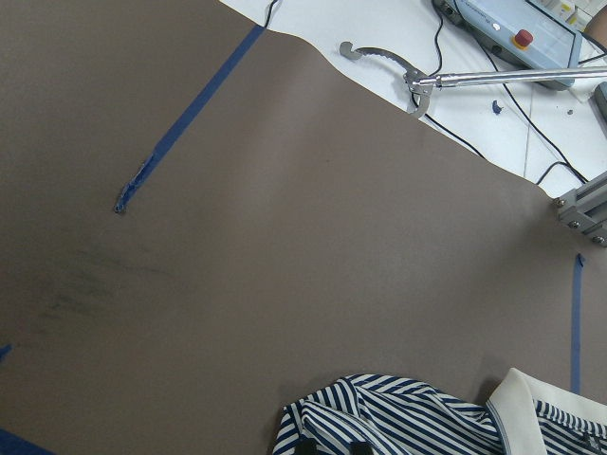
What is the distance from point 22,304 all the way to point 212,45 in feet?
0.903

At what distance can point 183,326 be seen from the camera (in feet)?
0.946

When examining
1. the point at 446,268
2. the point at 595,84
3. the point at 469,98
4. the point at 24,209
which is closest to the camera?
the point at 24,209

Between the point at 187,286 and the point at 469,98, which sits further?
the point at 469,98

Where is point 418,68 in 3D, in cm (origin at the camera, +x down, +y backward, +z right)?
(-25.5, -69.5, 18.1)

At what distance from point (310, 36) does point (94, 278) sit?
0.496m

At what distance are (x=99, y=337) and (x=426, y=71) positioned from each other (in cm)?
62.2

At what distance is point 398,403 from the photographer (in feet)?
1.019

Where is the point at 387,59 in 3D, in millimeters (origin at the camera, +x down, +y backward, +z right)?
(-262, -676, 128)

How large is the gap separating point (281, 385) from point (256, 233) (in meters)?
0.112

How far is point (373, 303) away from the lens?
13.61 inches

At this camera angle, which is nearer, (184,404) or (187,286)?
(184,404)

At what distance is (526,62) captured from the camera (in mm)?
766

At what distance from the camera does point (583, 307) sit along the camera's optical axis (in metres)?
0.426

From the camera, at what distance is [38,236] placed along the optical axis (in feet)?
0.926

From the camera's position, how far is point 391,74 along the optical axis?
663 millimetres

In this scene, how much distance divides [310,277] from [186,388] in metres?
0.118

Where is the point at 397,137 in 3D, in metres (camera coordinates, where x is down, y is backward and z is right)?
(-0.092, -0.442, 0.094)

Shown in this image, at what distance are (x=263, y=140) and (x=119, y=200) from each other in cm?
13.0

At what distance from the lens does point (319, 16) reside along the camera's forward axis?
66.7 cm

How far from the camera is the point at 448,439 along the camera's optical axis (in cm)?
31.3

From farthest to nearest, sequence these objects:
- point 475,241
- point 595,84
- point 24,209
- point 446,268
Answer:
point 595,84 > point 475,241 > point 446,268 > point 24,209

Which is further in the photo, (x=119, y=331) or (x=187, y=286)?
(x=187, y=286)
